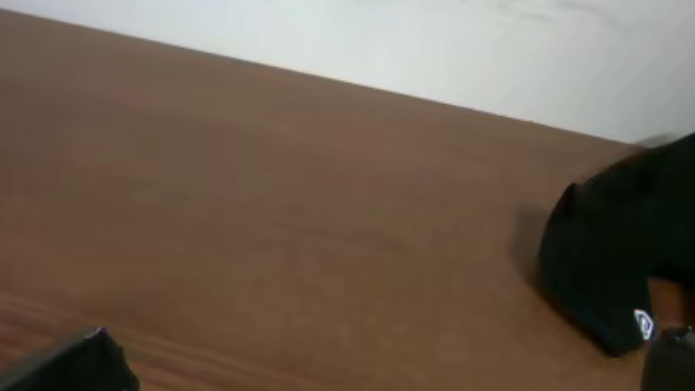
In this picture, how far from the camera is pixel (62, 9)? 25.1 inches
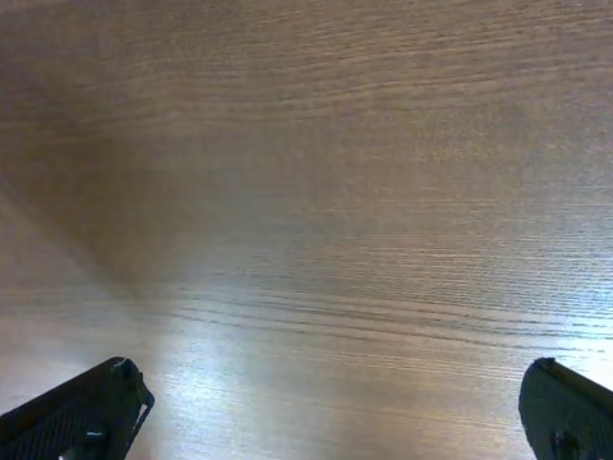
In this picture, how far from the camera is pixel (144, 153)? 13.4 inches
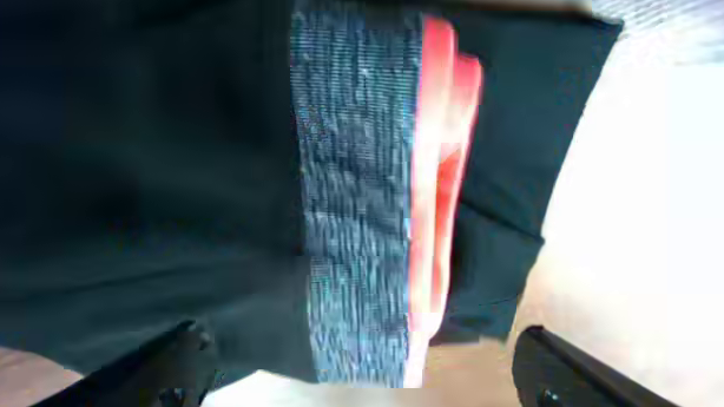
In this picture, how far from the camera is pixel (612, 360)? 9.7 inches
